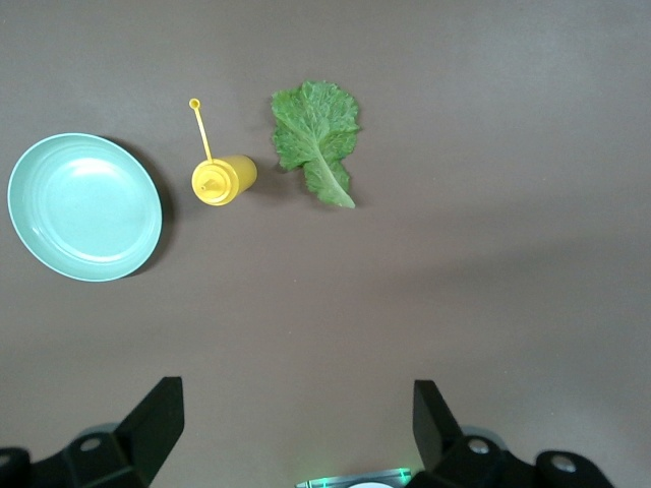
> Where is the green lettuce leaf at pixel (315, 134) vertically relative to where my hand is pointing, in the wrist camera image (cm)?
16cm up.
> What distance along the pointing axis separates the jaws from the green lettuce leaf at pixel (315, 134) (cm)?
Approximately 36cm.
